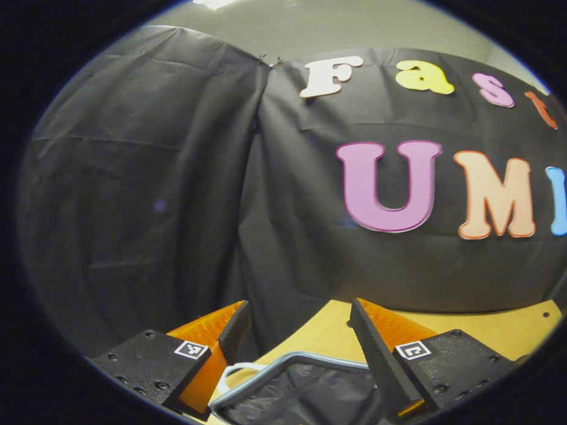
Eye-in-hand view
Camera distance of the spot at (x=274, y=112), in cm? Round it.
80
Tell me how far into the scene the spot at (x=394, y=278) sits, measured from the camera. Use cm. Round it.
55
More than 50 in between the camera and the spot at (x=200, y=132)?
No
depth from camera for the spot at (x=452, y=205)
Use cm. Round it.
42
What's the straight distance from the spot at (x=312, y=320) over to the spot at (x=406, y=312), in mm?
341
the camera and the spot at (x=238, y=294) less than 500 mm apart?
No
